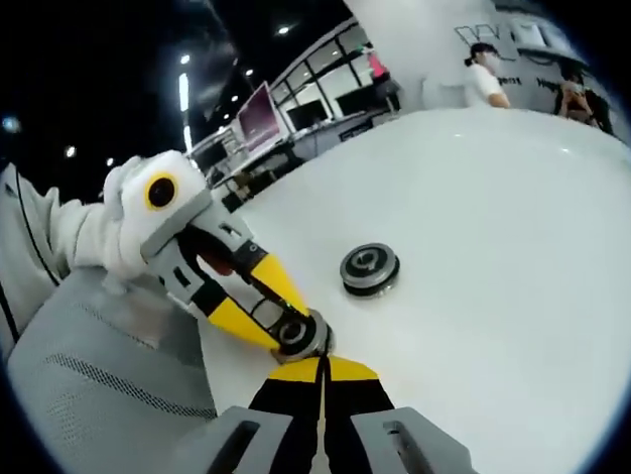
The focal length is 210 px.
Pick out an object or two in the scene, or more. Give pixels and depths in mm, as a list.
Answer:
- wheel [370,268]: 140 mm

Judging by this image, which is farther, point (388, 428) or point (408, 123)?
point (408, 123)

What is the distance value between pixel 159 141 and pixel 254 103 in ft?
12.32

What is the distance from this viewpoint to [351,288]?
14.8cm

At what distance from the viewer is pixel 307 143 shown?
2182 mm

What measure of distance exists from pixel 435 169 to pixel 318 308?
0.821 ft

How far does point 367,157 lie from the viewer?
44.2 cm

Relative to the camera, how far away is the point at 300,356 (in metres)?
0.11

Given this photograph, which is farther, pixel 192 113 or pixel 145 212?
pixel 192 113

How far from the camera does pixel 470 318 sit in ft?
0.30

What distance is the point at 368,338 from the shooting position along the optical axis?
11.8 centimetres

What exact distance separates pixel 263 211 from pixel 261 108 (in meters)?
0.50

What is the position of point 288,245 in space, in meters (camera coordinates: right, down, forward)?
(-0.033, 0.011, 0.265)

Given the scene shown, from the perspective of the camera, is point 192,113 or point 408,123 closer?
point 408,123

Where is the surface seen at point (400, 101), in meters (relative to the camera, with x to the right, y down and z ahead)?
(0.891, -1.476, 1.813)

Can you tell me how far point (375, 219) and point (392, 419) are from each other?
0.20 m

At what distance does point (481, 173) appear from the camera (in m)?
0.20

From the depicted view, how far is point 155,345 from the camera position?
0.703ft
